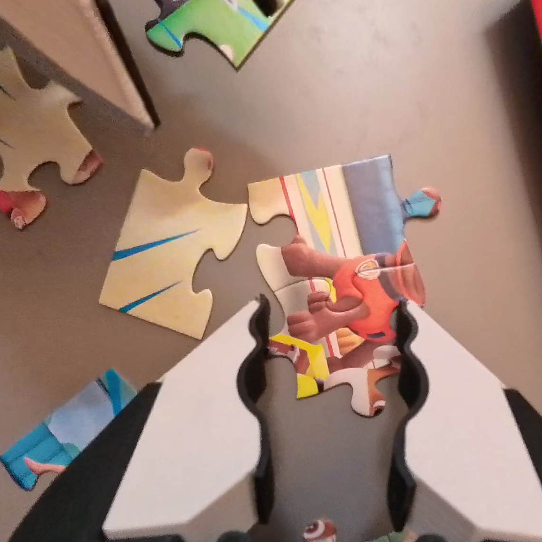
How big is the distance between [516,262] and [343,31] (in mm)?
115

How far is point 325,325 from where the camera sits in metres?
0.153

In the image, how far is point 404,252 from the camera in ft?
0.497

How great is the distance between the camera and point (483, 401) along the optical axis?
76 mm

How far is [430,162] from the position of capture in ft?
0.508

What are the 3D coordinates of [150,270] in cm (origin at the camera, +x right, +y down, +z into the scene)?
(-4.6, 0.2, 16.8)

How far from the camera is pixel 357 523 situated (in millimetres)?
138

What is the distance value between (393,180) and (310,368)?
3.25 inches

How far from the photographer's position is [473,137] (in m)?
0.153

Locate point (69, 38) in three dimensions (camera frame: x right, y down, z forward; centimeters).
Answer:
(-3.5, -4.1, 8.7)

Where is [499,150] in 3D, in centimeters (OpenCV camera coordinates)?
(9.3, -4.7, 15.0)

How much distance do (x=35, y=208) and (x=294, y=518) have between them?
0.163m

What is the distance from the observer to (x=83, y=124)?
18.1 centimetres

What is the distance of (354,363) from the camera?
14.8 centimetres

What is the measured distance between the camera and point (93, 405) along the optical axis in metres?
0.164
